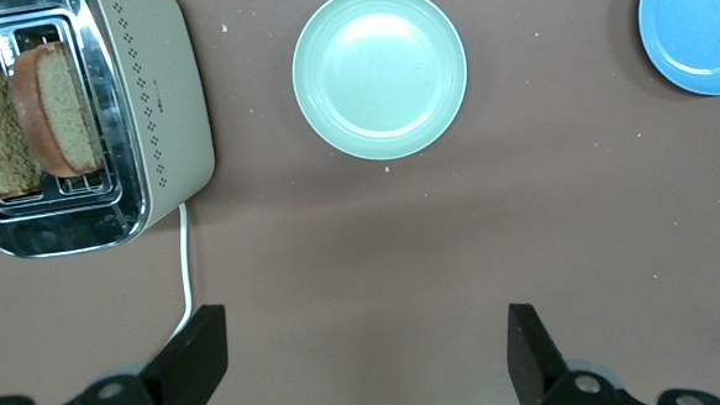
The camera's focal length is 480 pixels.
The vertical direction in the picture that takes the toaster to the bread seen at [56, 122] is down.
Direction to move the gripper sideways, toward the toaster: left.
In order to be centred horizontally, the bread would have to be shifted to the right.
